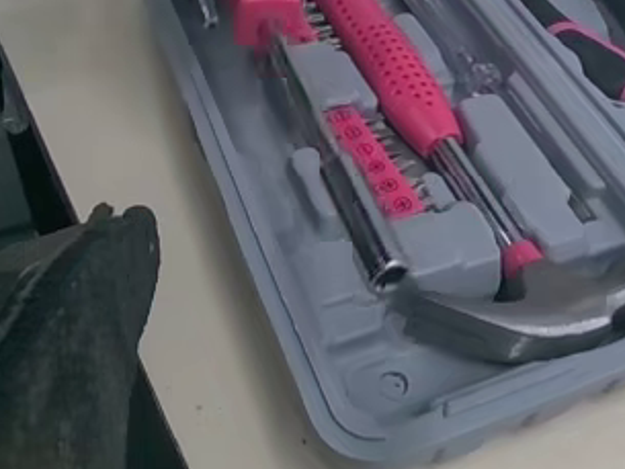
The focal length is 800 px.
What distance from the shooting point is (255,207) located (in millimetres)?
216

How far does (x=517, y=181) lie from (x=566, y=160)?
0.84 inches

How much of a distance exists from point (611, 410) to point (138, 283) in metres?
0.149

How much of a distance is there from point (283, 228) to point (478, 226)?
5.5cm

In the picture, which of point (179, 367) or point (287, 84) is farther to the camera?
point (287, 84)

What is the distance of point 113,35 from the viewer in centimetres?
27.2

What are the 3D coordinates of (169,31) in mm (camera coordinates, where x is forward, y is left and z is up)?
(255, 45, 64)

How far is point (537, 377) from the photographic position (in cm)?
19.6

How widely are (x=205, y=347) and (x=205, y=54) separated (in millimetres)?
102

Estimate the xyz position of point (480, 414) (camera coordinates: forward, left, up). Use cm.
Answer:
(19.0, -3.9, -4.2)

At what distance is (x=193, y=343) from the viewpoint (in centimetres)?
20.7

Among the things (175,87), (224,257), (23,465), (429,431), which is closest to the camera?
(23,465)

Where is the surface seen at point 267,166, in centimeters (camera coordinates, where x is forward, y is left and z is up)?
(23.4, 1.3, 2.0)

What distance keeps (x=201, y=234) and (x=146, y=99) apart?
2.19 inches

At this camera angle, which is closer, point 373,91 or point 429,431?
point 429,431

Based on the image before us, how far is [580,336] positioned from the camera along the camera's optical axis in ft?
0.674

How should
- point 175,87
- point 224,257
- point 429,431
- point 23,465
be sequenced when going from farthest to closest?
point 175,87 > point 224,257 > point 429,431 > point 23,465

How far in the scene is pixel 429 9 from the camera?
286mm

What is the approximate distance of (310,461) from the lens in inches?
7.53

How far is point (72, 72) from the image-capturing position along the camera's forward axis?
0.260m

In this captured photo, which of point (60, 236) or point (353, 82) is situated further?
point (353, 82)

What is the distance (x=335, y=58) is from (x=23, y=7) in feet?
0.361

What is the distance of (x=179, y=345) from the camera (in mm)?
207
